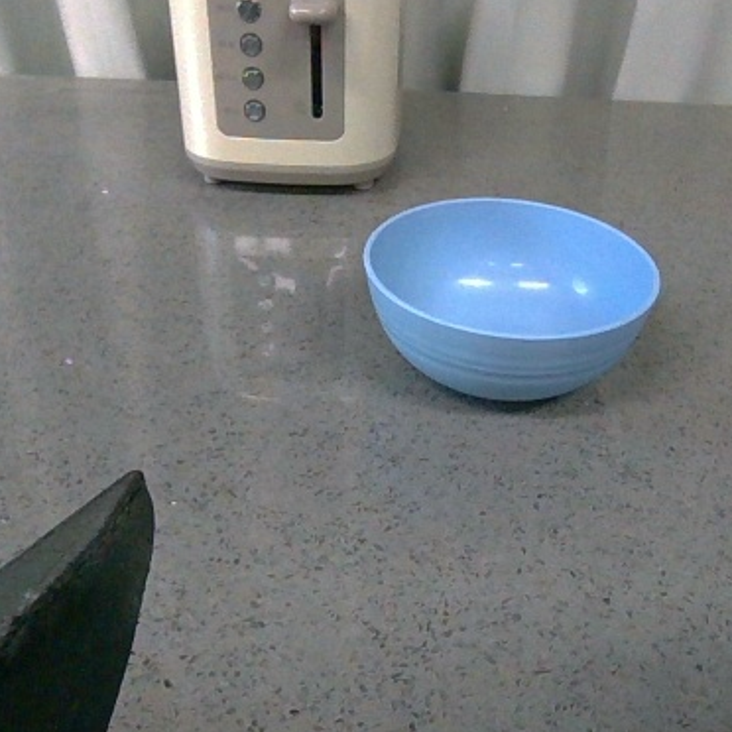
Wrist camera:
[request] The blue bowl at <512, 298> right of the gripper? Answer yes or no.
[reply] Yes
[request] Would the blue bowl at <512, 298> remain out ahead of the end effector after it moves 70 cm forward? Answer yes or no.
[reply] No
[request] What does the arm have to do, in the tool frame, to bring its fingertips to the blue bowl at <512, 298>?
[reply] 5.4 cm right, then 12.7 cm down, then 30.4 cm forward
